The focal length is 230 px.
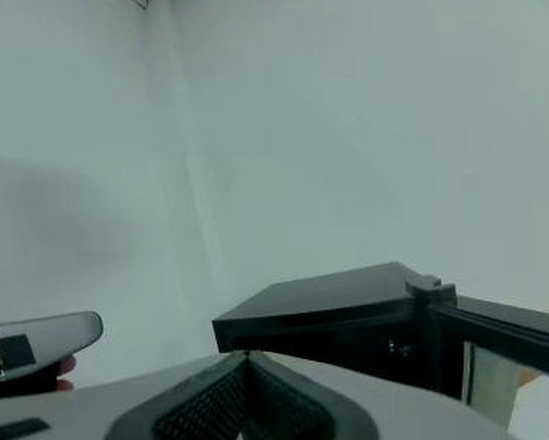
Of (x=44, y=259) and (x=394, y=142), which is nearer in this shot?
(x=44, y=259)

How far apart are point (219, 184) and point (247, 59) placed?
0.534 meters

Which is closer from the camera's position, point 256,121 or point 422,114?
point 422,114

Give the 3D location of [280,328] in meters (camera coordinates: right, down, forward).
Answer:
(0.012, 0.172, 0.336)

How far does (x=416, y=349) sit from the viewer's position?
0.927 ft

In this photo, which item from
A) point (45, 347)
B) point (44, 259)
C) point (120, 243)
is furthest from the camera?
point (120, 243)

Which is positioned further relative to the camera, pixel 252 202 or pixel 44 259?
pixel 252 202

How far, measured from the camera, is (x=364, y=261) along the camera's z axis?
617 mm

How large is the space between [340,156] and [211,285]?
0.583 metres

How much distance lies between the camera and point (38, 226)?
0.364 m

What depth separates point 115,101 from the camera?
717 mm

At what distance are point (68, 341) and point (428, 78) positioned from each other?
3.226ft

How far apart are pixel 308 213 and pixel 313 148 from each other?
0.662ft

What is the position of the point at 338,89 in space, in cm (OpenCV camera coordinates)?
(21.5, -42.9, 69.6)

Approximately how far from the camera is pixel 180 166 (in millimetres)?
818

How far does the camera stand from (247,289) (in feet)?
2.276

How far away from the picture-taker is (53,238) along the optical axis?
392mm

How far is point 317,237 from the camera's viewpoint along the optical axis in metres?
0.660

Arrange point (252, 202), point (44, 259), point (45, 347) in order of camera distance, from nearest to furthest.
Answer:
point (45, 347)
point (44, 259)
point (252, 202)

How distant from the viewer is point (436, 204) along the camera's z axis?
577 mm

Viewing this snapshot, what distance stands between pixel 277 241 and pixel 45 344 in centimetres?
61.7

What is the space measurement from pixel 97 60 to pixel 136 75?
0.223 metres

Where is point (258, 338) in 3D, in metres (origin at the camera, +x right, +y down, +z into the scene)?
(-0.024, 0.198, 0.345)
